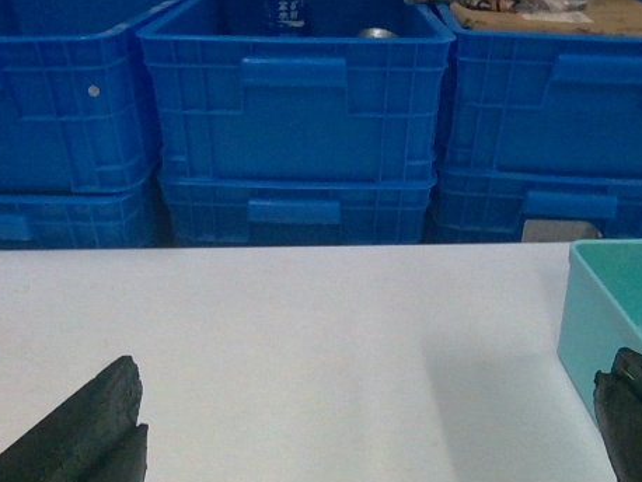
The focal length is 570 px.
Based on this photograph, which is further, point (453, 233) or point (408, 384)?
point (453, 233)

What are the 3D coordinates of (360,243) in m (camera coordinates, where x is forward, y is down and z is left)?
(0.670, 0.002, -0.047)

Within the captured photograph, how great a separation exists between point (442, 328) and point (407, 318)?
0.106 feet

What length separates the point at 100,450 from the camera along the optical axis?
8.6 centimetres

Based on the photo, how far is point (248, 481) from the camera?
365 mm

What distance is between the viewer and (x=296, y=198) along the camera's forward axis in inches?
25.17

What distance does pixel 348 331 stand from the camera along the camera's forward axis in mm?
495

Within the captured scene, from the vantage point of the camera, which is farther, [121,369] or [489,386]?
[489,386]

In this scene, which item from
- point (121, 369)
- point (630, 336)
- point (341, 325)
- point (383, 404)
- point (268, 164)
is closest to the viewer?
point (121, 369)

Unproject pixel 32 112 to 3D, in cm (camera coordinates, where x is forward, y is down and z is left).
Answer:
(55.1, -12.5, 27.9)

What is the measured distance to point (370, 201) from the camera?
0.641 m

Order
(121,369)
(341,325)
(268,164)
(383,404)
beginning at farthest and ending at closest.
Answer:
1. (268,164)
2. (341,325)
3. (383,404)
4. (121,369)

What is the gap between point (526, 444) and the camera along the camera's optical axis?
15.25 inches

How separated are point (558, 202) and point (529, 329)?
0.747 ft

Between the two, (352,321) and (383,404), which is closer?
(383,404)

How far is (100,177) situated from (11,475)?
1.822 ft

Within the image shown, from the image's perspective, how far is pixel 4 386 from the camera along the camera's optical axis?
0.442 meters

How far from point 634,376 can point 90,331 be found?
481 millimetres

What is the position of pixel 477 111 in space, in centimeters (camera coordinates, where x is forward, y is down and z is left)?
(62.8, -14.5, -17.4)

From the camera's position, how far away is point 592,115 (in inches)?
24.35

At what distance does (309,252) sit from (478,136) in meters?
0.236

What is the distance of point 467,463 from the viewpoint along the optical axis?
0.375 metres

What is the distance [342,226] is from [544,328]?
25.3cm
